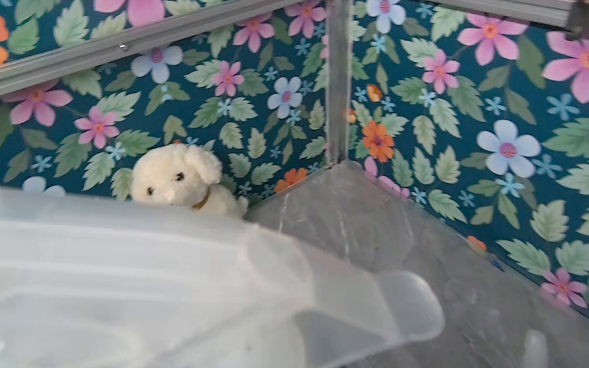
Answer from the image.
the spot at x=161, y=68 camera depth = 23.8 in
the spot at x=36, y=73 distance to camera = 18.3 in
distance camera to the spot at x=366, y=130 = 34.8 in
distance from camera to the spot at x=440, y=267 = 27.0 in
the spot at x=366, y=230 camera depth = 29.4 in
the spot at x=467, y=190 distance from lens = 29.2 in
